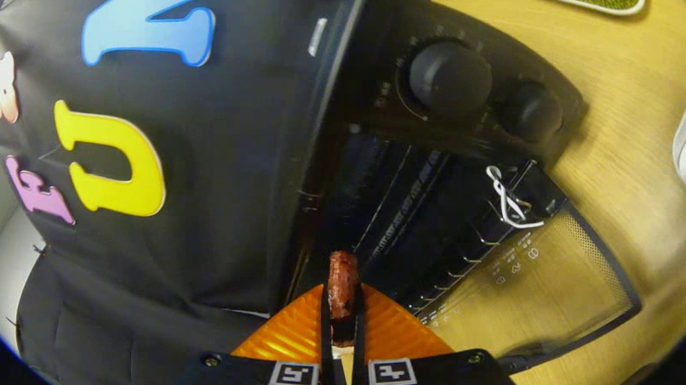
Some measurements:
Please report how much more distance separates the camera from the open door at <549, 279> than from the small reddish-brown sausage at <342, 284>.
=> 0.056 m more distance.
how far away is point <146, 95> from the camera in this shot
=> 0.359 m.
depth of point <261, 283>
=> I'd estimate 0.749 m.
Distance of point <538, 237> from the lens?
=> 0.187 m, roughly.
For this image, is point <128, 253> less than 0.45 m away from the camera? True or false?
=> False.
Is point <403, 360> more in the foreground than point <227, 70>? True or false?
=> True.
Find the depth of point <135, 24>.
=> 0.260 m or so.
How far apart, point to point, are the small reddish-brown sausage at <342, 284> and point <261, 283>?
=> The distance is about 0.732 m.
